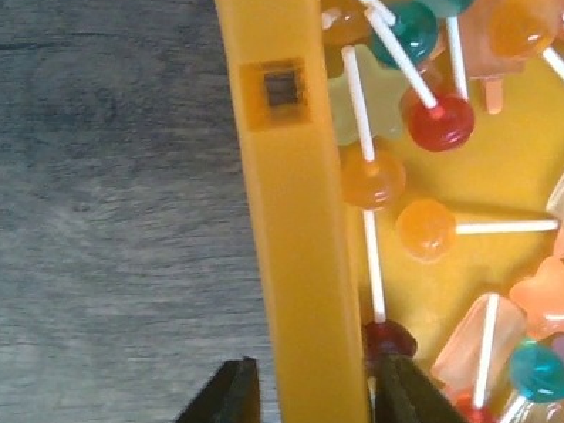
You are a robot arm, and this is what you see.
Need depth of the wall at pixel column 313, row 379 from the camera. 70 millimetres.
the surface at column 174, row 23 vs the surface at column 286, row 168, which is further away The surface at column 174, row 23.
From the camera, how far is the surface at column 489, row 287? 138 millimetres.
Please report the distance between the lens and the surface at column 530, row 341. 138 millimetres.
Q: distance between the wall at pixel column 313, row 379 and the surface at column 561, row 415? 102 millimetres.
